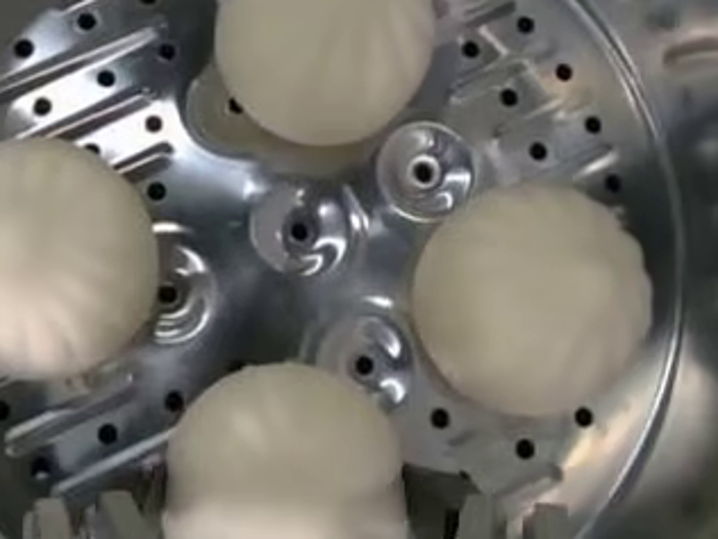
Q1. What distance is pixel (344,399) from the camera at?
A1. Roughly 238 millimetres

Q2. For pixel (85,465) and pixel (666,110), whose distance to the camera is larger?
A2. Pixel (666,110)

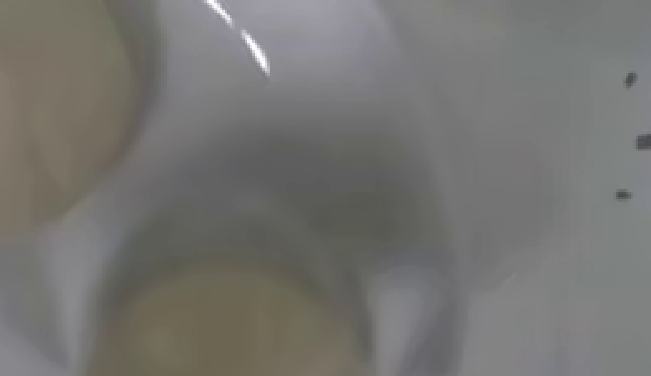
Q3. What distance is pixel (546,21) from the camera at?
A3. Roughly 297 millimetres

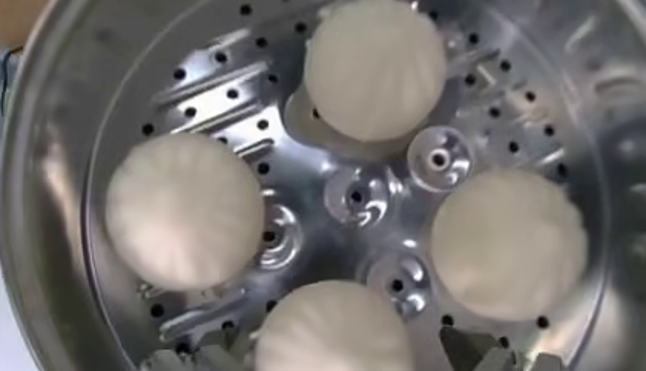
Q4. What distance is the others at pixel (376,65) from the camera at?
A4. Roughly 251 millimetres

